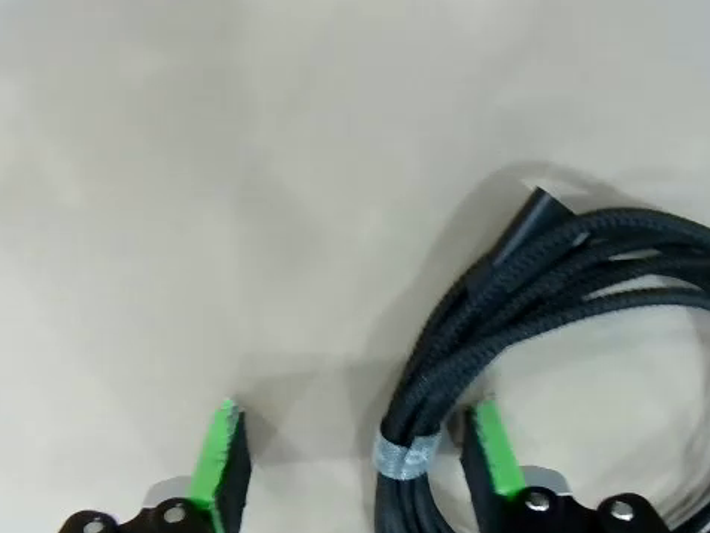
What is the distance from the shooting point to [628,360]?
0.145 meters

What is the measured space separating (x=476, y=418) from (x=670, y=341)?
0.067m

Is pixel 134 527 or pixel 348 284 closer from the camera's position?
pixel 134 527

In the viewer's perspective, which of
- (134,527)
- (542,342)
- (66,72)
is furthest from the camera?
(542,342)

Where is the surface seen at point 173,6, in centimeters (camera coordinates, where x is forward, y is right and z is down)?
(11.8, -4.4, -6.4)

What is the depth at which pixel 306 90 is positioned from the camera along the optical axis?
0.124m

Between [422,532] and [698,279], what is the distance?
0.355 feet

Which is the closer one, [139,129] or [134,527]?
[134,527]

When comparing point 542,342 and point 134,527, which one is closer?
point 134,527

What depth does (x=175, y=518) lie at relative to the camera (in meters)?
0.095

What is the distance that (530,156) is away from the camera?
129 millimetres

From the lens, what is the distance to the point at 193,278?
0.448 feet

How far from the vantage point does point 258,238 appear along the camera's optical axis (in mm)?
134

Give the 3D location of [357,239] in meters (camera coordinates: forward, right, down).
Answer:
(0.134, 0.001, -0.007)

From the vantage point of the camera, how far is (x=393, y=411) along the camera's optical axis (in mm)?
129

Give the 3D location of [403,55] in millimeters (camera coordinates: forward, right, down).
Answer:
(122, 11, -50)

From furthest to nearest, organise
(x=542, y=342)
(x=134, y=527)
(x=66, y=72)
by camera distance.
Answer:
1. (x=542, y=342)
2. (x=66, y=72)
3. (x=134, y=527)

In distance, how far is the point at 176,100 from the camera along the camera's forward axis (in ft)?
0.407

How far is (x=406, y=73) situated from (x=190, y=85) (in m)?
0.052

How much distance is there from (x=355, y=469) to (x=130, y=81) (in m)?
0.125

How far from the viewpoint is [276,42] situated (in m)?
0.121
